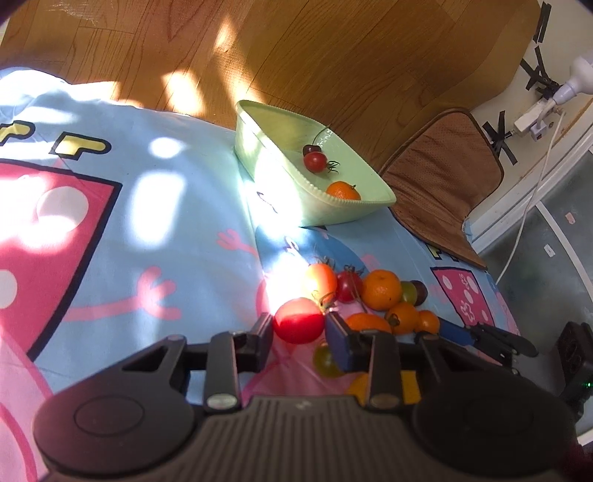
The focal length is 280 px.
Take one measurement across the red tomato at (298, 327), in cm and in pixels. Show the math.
True size ≈ 2.7 cm
Opposite edges: (298, 297), (298, 344)
Size in pixels = 344 - 297 = 47 px
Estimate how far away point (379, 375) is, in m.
0.073
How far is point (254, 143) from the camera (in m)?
0.243
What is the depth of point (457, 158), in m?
0.483
